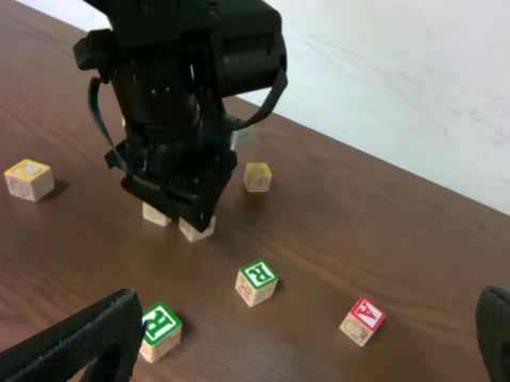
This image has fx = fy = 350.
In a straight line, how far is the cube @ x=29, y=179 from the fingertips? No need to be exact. 39 centimetres
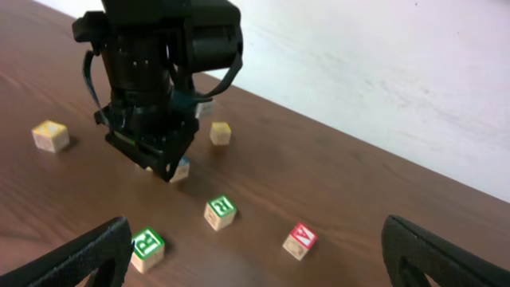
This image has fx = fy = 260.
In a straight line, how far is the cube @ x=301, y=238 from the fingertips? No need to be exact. 27 centimetres
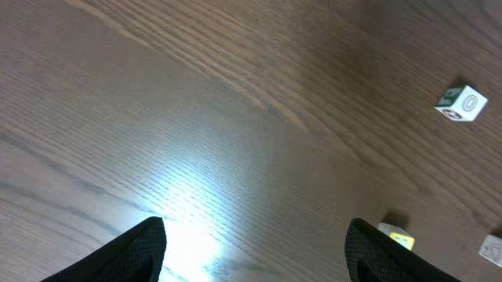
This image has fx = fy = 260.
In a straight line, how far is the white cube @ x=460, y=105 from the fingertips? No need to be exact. 32 centimetres
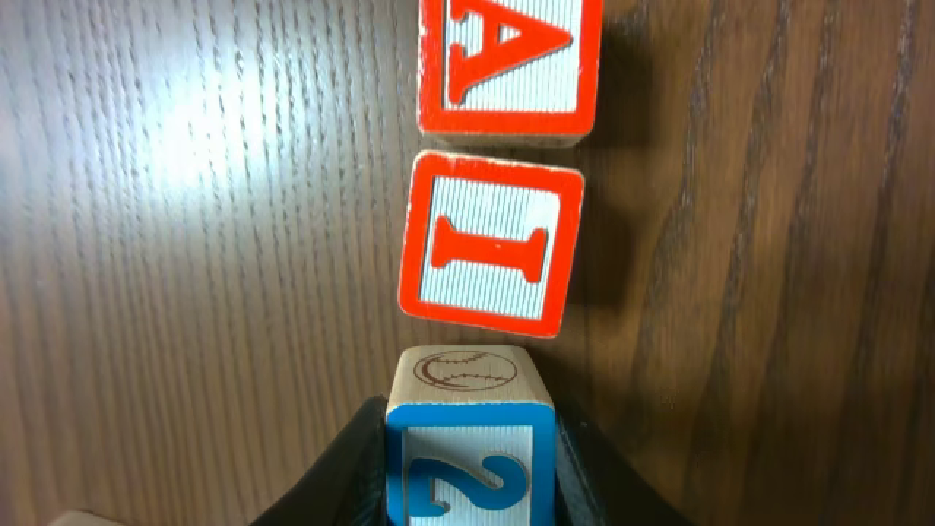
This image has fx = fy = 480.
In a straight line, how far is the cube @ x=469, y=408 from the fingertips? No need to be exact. 2 centimetres
